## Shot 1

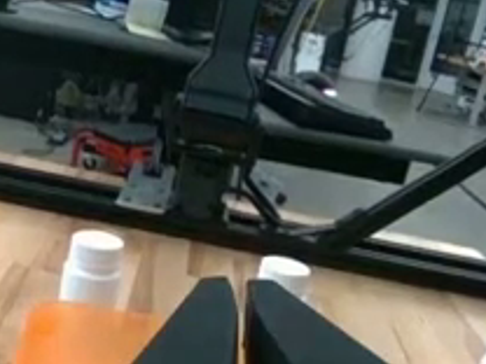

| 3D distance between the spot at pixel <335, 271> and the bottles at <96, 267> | 39.6 centimetres |
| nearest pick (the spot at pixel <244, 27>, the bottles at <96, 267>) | the bottles at <96, 267> |
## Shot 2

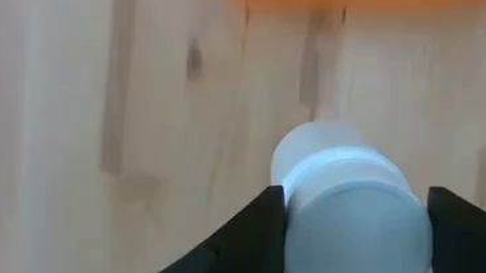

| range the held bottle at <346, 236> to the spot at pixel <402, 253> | 1.4 centimetres |
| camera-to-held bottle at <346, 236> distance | 9.4 centimetres |
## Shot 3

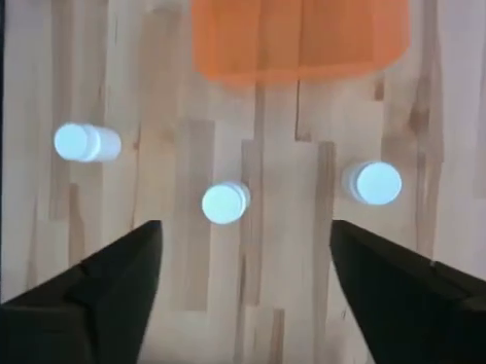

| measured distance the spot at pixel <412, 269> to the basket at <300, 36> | 33.3 centimetres |
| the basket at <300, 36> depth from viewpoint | 35.7 centimetres |
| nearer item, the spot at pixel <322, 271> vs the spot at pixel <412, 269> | the spot at pixel <412, 269> |
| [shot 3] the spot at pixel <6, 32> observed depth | 39.8 centimetres |
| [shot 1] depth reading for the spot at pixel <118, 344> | 41.5 centimetres |
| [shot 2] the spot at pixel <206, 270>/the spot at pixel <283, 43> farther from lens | the spot at pixel <283, 43> |
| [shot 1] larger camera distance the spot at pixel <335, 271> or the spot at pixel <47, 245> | the spot at pixel <335, 271> |
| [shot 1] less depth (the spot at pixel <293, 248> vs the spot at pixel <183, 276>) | the spot at pixel <183, 276> |
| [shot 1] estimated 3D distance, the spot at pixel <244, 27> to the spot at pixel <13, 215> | 29.4 centimetres |
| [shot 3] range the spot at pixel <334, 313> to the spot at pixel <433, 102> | 24.2 centimetres |
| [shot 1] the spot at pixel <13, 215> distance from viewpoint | 74.1 centimetres |
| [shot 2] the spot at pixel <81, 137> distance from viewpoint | 26.2 centimetres |
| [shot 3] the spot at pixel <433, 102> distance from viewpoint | 34.5 centimetres |
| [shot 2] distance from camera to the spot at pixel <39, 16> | 26.1 centimetres |
